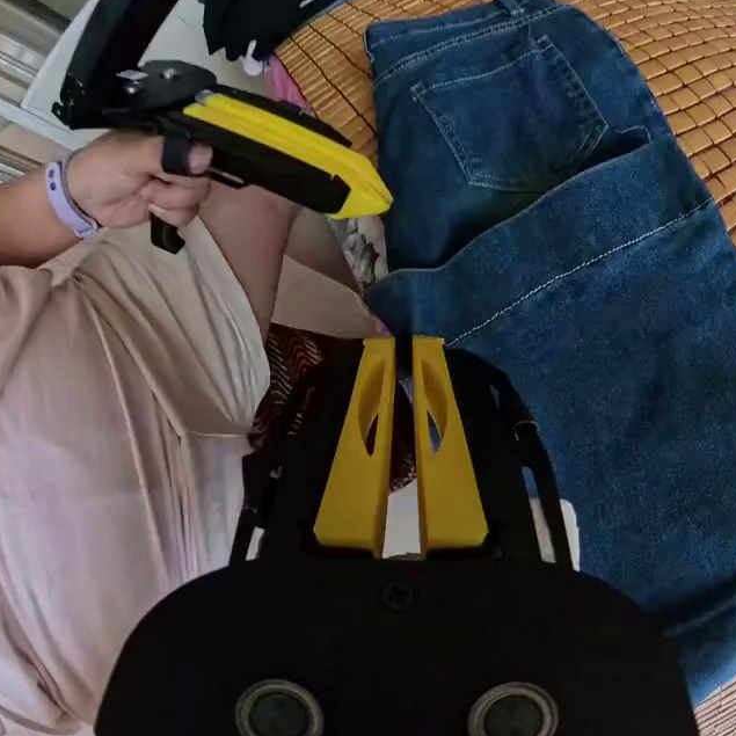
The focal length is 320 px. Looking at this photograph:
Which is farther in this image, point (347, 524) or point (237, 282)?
point (237, 282)

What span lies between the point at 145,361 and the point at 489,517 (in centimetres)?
24.6

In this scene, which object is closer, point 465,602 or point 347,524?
point 465,602

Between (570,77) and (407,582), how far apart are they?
372 millimetres

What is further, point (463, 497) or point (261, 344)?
point (261, 344)

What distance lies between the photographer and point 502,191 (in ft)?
0.760

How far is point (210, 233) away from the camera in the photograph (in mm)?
316

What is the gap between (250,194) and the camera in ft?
1.236

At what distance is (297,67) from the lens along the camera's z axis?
414mm

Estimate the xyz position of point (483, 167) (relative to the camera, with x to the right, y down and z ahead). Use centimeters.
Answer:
(9.7, -17.2, 23.5)

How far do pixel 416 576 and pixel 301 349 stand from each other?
54.0 centimetres

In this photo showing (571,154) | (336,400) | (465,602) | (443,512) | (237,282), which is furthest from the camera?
(237,282)

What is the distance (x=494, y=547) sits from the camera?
59 millimetres

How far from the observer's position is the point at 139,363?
0.206 meters

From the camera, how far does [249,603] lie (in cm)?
4.7

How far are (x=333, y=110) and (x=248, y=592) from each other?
0.503 m

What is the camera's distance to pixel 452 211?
0.241m

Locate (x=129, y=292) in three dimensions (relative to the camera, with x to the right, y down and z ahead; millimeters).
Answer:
(-220, -63, 250)

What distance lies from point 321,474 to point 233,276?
32.0cm

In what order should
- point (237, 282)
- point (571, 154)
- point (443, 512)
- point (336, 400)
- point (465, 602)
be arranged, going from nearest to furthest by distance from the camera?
point (465, 602) → point (443, 512) → point (336, 400) → point (571, 154) → point (237, 282)

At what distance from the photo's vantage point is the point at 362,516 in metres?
0.066

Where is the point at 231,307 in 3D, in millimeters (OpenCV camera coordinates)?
(-151, -63, 338)
